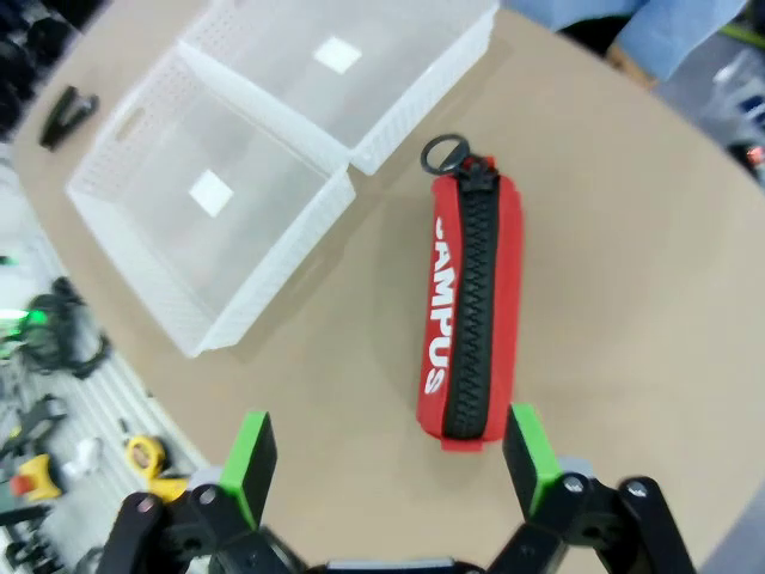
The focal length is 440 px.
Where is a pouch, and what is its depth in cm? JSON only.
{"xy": [472, 322], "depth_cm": 27.3}
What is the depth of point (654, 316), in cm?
33.8
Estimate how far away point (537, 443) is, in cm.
11.1
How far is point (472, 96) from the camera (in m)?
0.398
